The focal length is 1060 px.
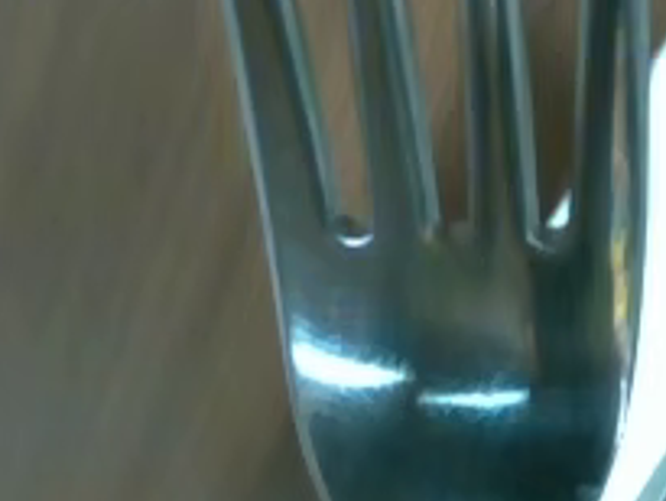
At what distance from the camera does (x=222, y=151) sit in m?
0.29

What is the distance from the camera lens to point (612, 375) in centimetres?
8.4

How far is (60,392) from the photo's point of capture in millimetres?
366

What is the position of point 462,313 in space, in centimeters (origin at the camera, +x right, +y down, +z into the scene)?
(1.1, 0.5, 8.4)

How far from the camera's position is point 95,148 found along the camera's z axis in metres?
0.32

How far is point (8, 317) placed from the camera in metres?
0.37

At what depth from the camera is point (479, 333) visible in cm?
8.4

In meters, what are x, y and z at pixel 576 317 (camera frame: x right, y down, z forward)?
(0.020, 0.005, 0.083)

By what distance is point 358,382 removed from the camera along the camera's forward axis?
0.09 meters

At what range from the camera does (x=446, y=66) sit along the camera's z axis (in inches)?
9.44

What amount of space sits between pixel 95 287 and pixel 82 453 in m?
0.07

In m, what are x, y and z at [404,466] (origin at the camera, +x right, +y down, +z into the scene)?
(0.006, 0.018, 0.086)

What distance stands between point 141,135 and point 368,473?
23.4 cm

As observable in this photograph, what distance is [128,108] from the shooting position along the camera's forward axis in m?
0.31
